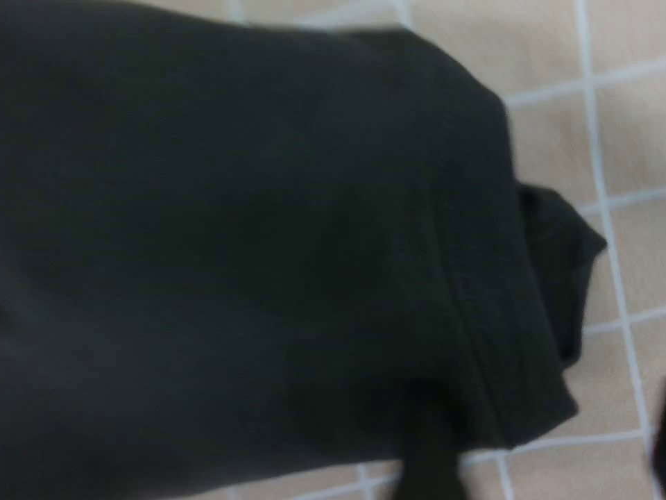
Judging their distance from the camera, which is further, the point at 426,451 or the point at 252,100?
the point at 252,100

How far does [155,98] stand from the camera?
135 mm

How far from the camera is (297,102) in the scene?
0.452ft

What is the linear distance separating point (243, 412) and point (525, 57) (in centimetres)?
11.3

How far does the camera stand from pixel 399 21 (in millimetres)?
162

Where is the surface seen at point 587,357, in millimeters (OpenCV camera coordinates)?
(75, 32, 187)

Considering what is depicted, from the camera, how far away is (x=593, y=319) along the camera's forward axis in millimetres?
182

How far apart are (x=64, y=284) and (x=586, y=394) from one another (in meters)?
0.15

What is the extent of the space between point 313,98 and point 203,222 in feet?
0.12

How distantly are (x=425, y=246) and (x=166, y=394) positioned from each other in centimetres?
7.2

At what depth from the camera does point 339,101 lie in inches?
5.45

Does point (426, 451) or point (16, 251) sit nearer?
point (426, 451)

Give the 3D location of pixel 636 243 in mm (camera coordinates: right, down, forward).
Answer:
(83, -2, 176)

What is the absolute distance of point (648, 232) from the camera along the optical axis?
175mm

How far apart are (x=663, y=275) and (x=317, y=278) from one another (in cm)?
10.1

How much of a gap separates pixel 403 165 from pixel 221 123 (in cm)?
4.1

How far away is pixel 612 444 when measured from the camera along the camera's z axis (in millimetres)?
194

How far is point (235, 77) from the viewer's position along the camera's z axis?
0.14 m

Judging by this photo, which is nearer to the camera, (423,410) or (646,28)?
(423,410)

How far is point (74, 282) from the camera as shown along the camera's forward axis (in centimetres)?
14.5

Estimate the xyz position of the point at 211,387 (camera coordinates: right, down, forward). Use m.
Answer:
(-0.029, 0.033, 0.151)
